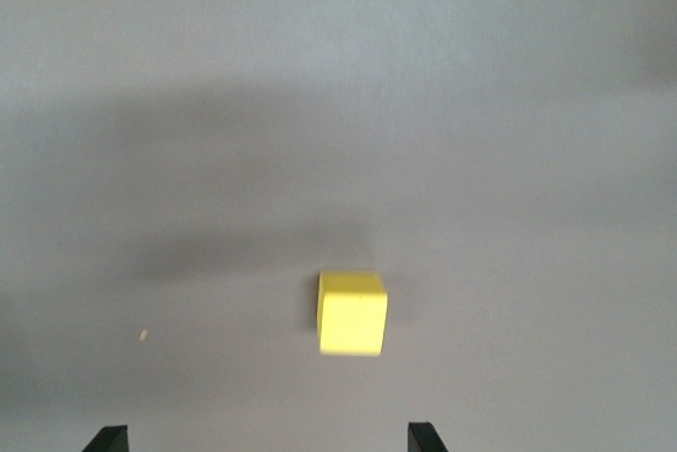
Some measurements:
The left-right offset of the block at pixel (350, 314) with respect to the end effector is 0.052 metres right.
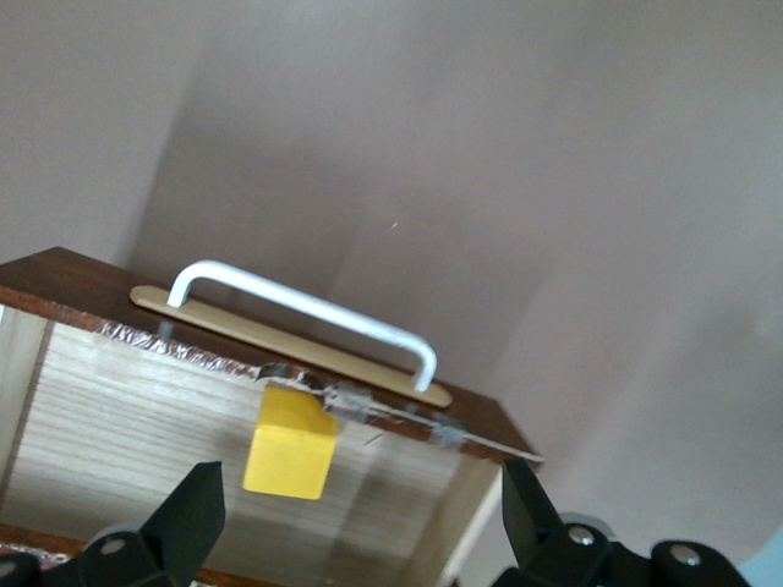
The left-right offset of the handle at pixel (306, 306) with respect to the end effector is 0.040 metres left.
